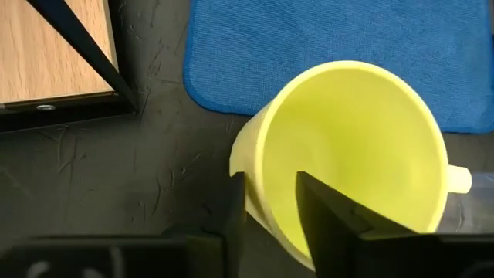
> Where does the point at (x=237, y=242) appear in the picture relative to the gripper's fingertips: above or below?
In the picture, the point at (x=237, y=242) is below the gripper's fingertips.
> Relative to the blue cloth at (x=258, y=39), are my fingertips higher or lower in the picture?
The fingertips are lower in the picture.
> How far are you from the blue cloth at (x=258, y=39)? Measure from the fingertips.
That's about 121 millimeters.
